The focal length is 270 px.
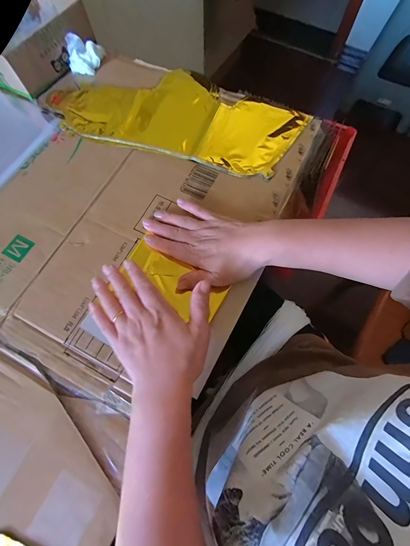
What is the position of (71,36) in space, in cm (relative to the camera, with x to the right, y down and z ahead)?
(-23.7, -42.1, 47.8)

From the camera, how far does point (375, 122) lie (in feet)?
5.375

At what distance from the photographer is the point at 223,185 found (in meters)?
0.408

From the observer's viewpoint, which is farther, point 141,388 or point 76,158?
point 76,158

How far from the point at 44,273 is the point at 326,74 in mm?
1860

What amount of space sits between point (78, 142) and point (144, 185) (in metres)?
0.143

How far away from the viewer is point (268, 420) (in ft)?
1.044

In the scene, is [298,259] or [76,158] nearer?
[298,259]

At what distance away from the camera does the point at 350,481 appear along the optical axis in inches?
7.45

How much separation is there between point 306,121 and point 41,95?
0.468m

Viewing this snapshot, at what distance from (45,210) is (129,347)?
0.838 ft

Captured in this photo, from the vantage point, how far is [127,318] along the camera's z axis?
284 mm

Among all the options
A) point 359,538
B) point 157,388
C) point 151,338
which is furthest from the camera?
point 151,338

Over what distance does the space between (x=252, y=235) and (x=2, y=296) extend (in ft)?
1.076

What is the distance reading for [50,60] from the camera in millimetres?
475

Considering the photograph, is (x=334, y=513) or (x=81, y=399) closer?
(x=334, y=513)

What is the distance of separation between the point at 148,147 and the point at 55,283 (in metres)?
0.250

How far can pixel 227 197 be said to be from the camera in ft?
1.325

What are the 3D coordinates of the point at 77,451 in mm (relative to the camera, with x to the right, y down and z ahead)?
(-135, 189, 285)

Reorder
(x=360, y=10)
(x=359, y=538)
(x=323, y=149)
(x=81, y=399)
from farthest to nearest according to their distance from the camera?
(x=360, y=10), (x=323, y=149), (x=81, y=399), (x=359, y=538)

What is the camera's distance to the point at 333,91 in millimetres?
1593

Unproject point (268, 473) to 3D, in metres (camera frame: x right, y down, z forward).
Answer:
(0.060, 0.190, 0.258)

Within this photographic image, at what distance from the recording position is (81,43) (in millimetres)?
489
